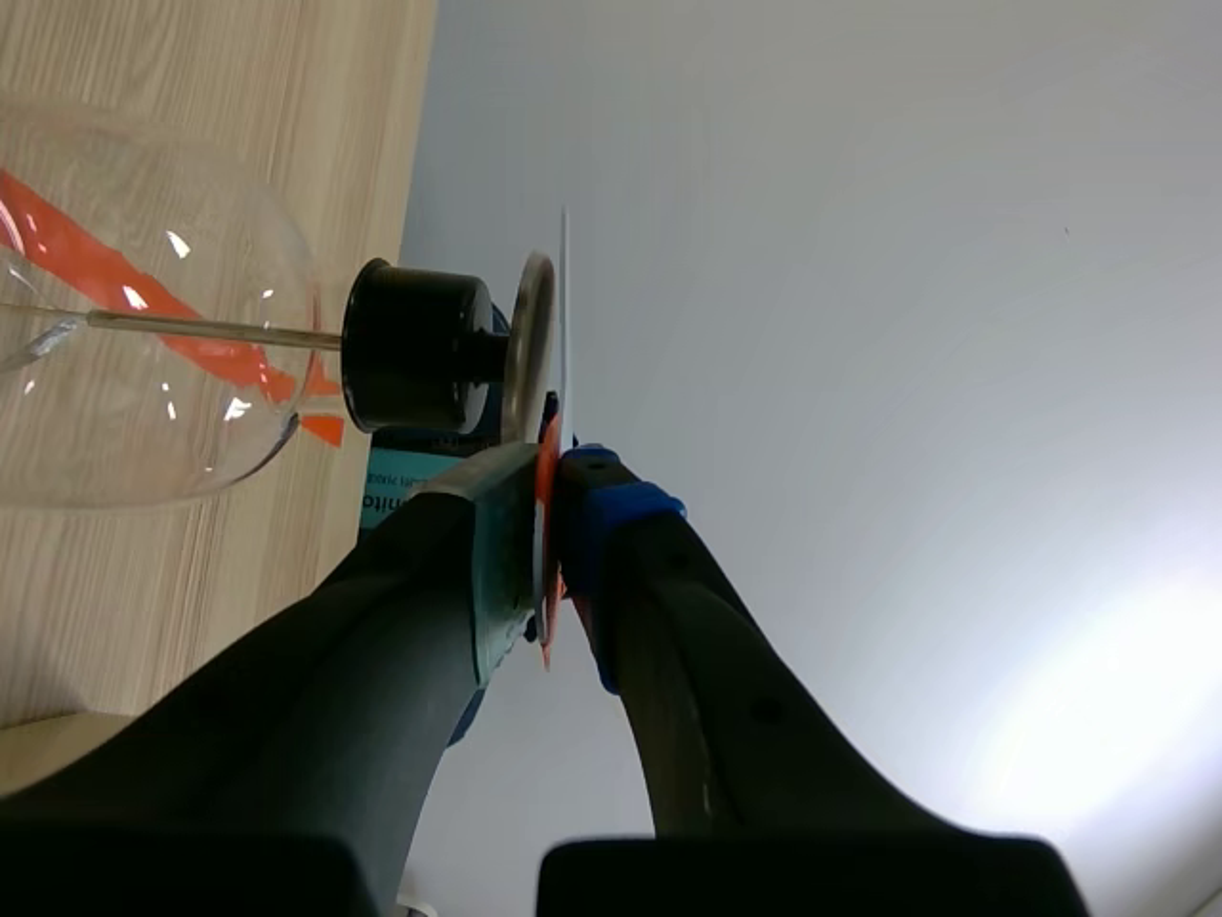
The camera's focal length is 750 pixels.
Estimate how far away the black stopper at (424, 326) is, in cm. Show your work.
Physical size ≈ 3.4 cm
Edges: (423, 426), (426, 271)
Size in pixels = √((426 - 423)² + (426 - 271)²) = 155 px
Distance = focal length × physical size / size in pixels = 750 × 3.4 / 155 = 16.5 cm
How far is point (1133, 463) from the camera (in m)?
1.093
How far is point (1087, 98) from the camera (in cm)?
84.0
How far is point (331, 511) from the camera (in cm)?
50.1
